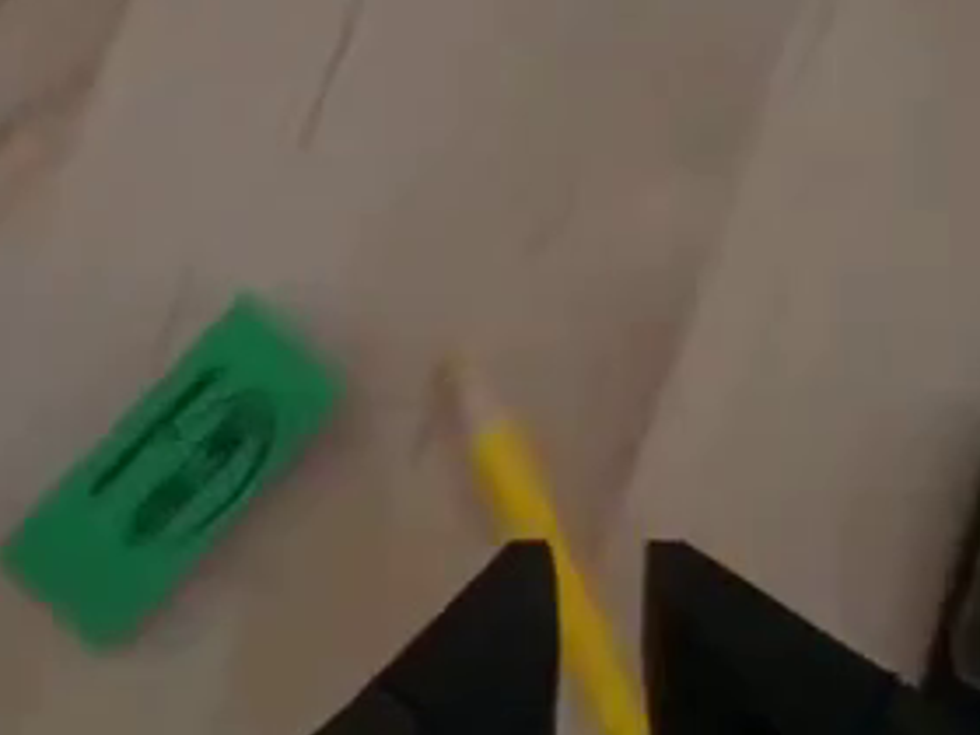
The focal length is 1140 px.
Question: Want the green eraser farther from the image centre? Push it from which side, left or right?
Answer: right

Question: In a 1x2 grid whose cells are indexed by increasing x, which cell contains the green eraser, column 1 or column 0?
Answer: column 0

